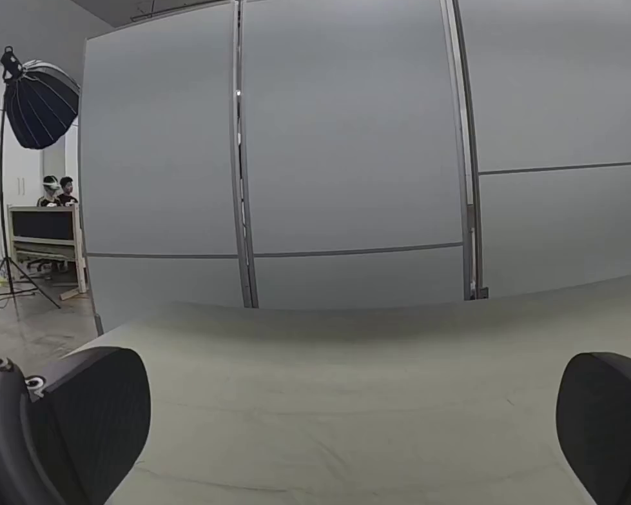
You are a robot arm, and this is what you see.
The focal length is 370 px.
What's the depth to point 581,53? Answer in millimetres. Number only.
1268

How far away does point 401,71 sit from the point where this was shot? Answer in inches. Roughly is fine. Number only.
56

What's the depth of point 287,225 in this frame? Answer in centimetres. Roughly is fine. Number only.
162

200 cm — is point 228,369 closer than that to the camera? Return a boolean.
True

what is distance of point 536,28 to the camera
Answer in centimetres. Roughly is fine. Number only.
128

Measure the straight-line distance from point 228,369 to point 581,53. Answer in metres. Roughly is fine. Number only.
1.98

